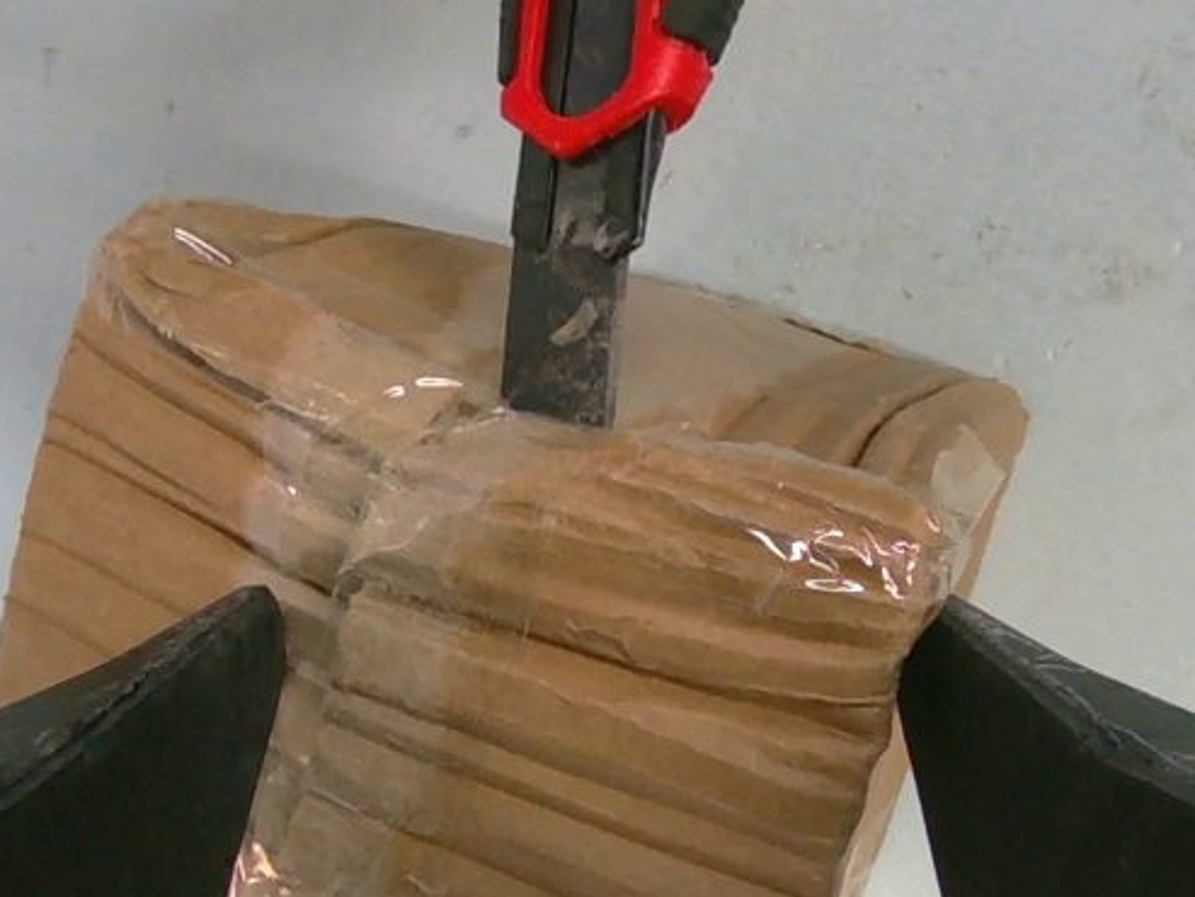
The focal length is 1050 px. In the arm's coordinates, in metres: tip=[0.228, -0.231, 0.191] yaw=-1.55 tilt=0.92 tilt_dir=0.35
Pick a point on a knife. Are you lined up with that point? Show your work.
Knife: at (609, 20)
Going straight down, the gripper lands at: (584, 606)
Gap right in the picture ≈ 0.011 m
Gap up in the picture ≈ 0.076 m
Picture right, in the arm's axes = (cos(yaw), sin(yaw)) = (cos(-1.55), sin(-1.55)) = (0.021, -1.000)
Picture up, in the arm's axes = (-sin(yaw), cos(yaw)) = (1.000, 0.021)
Move = gap right * picture right + gap up * picture up = 0.011 * (0.021, -1.000) + 0.076 * (1.000, 0.021) = (0.076, -0.009) m
New position = tip + move = (0.228, -0.231) + (0.076, -0.009) = (0.304, -0.240) m
Distance to move = sqrt(0.076^2 + (-0.009)^2) = 0.077 m
Lined up (within 0.02 m)? 0.077 >= 0.02, so no
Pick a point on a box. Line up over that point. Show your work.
Box: at (633, 626)
Going straight down, the gripper lands at: (584, 606)
Gap right in the picture ≈ 0.016 m
Gap up in the picture ≈ 0.002 m
Picture right, in the arm's axes = (cos(yaw), sin(yaw)) = (cos(-1.55), sin(-1.55)) = (0.021, -1.000)
Picture up, in the arm's axes = (-sin(yaw), cos(yaw)) = (1.000, 0.021)
Move = gap right * picture right + gap up * picture up = 0.016 * (0.021, -1.000) + 0.002 * (1.000, 0.021) = (0.002, -0.016) m
New position = tip + move = (0.228, -0.231) + (0.002, -0.016) = (0.230, -0.247) m
Distance to move = sqrt(0.002^2 + (-0.016)^2) = 0.016 m
Lined up to begin with (within 0.02 m)? 0.016 < 0.02, so yes
